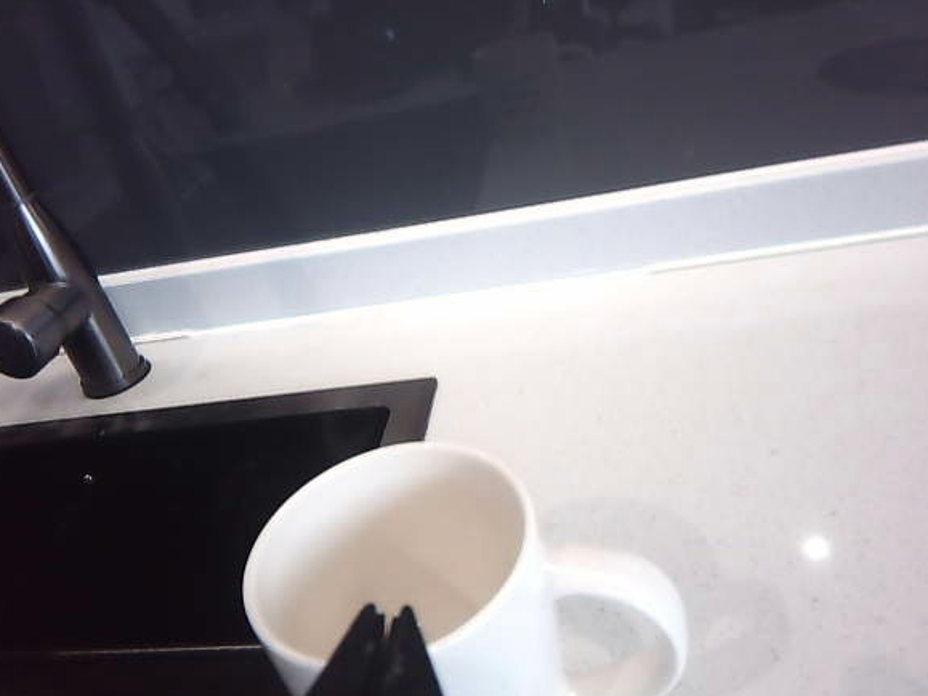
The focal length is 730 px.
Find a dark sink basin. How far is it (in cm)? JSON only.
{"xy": [95, 536], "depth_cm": 39.9}
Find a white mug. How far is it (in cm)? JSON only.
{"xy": [423, 525], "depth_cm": 25.0}
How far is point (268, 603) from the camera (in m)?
0.209
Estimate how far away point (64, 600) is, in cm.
35.8
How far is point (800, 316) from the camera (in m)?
0.420
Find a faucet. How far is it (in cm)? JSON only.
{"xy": [63, 311], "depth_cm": 47.7}
